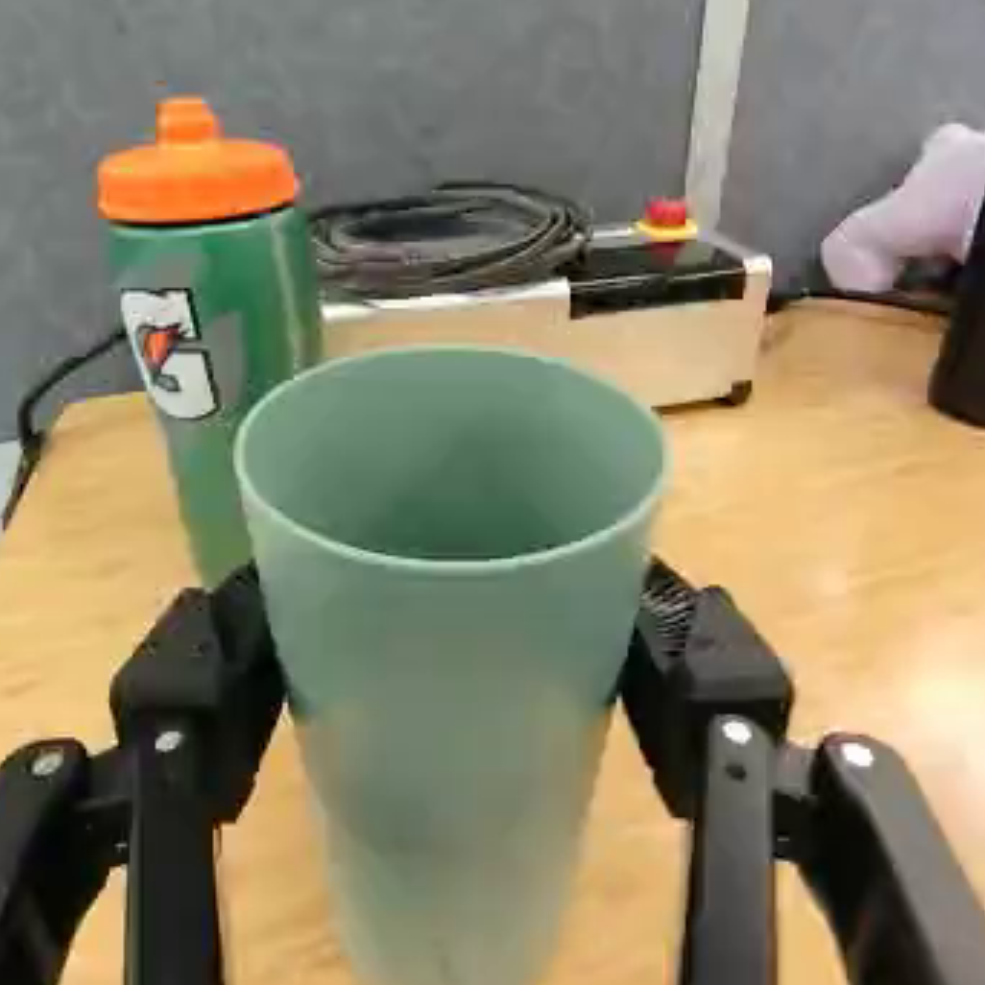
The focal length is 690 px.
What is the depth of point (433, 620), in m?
0.11
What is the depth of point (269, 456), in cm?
14.8
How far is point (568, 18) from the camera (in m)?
0.55
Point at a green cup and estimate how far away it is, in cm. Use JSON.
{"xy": [447, 502], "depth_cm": 18.8}
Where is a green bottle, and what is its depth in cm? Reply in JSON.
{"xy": [211, 237], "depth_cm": 23.9}
